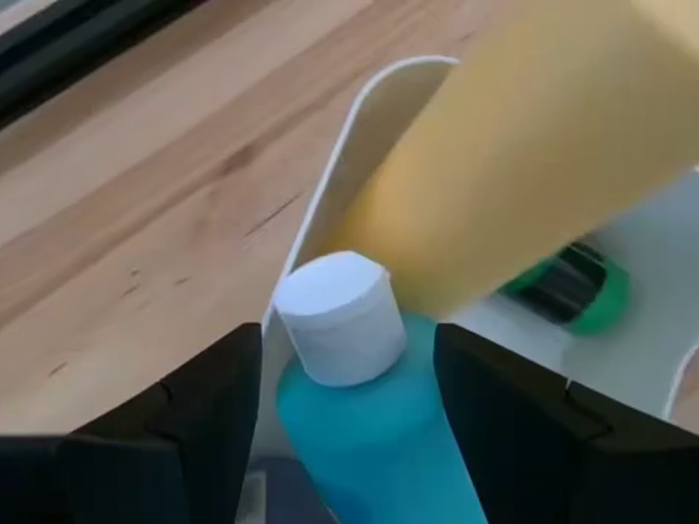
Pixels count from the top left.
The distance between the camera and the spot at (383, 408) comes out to 10.7 cm.
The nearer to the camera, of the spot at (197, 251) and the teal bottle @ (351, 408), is the teal bottle @ (351, 408).
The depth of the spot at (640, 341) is 18.5 cm.
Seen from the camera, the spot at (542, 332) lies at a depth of 20.8 cm.
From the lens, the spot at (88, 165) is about 18.5 cm away.
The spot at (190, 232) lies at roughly 19.2 cm from the camera.
